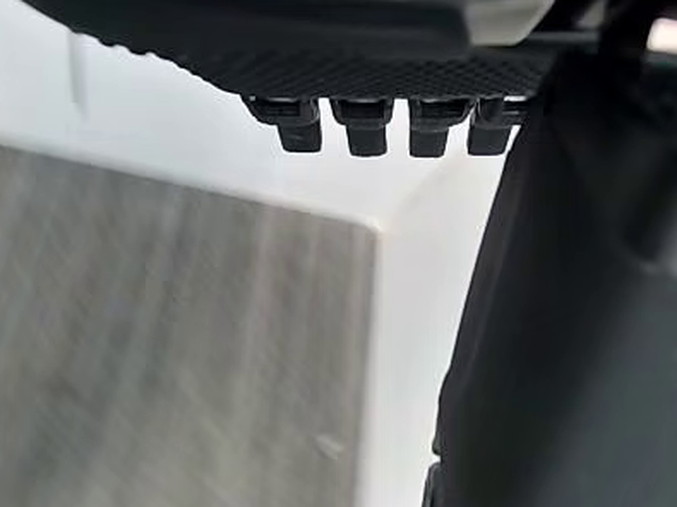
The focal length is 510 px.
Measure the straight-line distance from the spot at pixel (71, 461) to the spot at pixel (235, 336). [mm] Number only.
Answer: 196
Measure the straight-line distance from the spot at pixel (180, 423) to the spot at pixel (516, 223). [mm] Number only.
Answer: 587
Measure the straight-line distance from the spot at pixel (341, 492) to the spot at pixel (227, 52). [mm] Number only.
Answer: 640
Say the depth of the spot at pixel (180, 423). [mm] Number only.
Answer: 581
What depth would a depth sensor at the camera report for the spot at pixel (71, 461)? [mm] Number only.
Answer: 538
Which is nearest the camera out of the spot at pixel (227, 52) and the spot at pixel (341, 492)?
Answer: spot at pixel (227, 52)
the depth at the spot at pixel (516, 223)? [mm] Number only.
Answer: 58
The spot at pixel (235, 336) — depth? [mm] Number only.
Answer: 630
